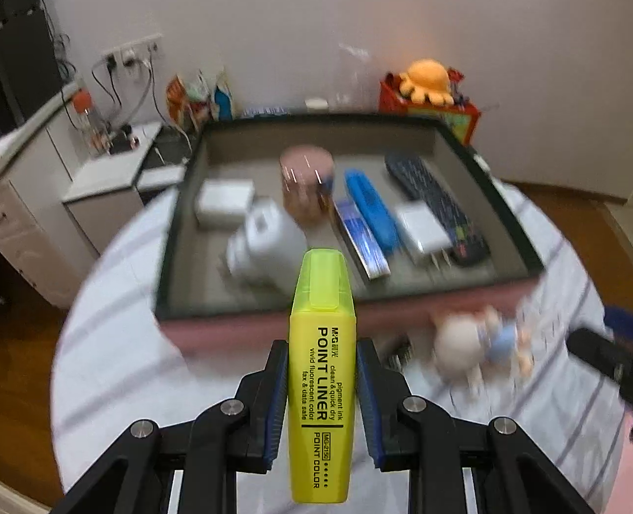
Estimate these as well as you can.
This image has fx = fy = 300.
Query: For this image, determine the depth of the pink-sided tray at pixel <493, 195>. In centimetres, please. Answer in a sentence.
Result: The pink-sided tray at pixel <493, 195> appears at a camera distance of 24.7 centimetres.
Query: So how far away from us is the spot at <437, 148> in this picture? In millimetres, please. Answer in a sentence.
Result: Relative to the camera, the spot at <437, 148> sits at a depth of 336 millimetres.
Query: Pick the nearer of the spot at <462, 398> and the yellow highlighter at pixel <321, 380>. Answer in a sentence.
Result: In the depth comparison of the spot at <462, 398> and the yellow highlighter at pixel <321, 380>, the closer one is the yellow highlighter at pixel <321, 380>.
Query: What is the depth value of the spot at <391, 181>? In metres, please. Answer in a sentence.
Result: From the viewpoint of this photo, the spot at <391, 181> is 0.322 metres away.
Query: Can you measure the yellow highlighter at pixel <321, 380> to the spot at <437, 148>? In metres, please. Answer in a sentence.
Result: distance from the yellow highlighter at pixel <321, 380> to the spot at <437, 148> is roughly 0.331 metres
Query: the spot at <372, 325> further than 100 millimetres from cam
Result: yes
